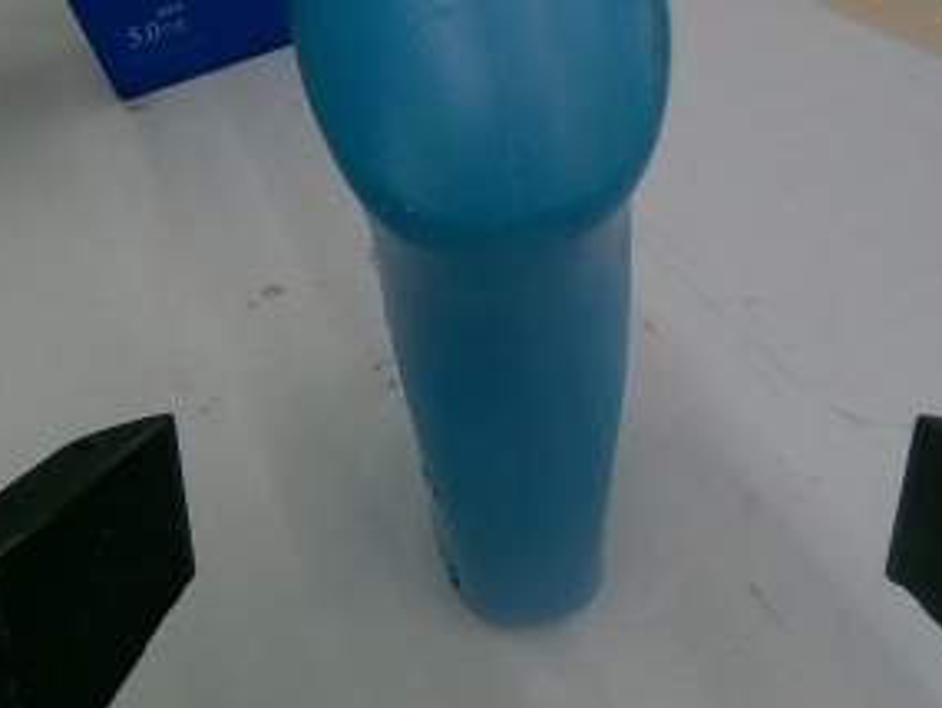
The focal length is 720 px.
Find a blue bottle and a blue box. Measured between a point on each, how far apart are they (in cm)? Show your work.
Blue bottle: at (490, 100), depth ~ 8.6 cm
Blue box: at (163, 41), depth ~ 38.9 cm
Difference in the image plane ~ 23.2 cm
Depth difference = 38.9 - 8.6 = 30.3 cm
Distance = sqrt(difference in the image plane**2 + depth difference**2) = sqrt(23.2**2 + 30.3**2) = 38.2 cm
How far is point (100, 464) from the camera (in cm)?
7.7
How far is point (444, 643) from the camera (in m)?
0.199
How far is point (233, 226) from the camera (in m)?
0.323
